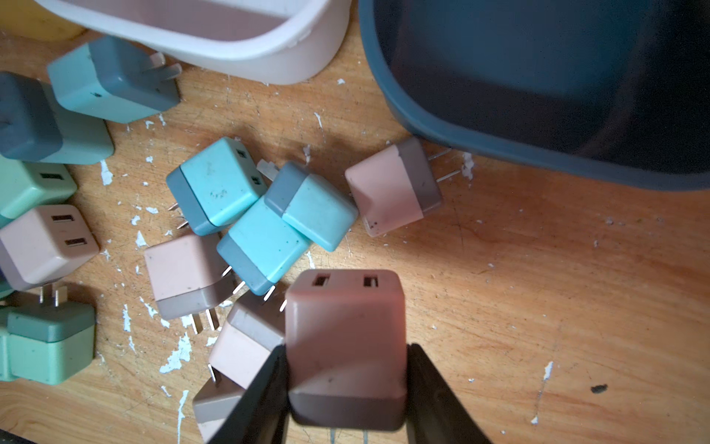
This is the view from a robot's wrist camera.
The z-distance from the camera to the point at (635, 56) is 139 mm.
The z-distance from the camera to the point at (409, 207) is 137 mm.
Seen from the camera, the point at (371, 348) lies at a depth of 72 mm.
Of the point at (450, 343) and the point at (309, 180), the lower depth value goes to the point at (309, 180).
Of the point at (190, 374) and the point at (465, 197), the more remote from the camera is the point at (190, 374).
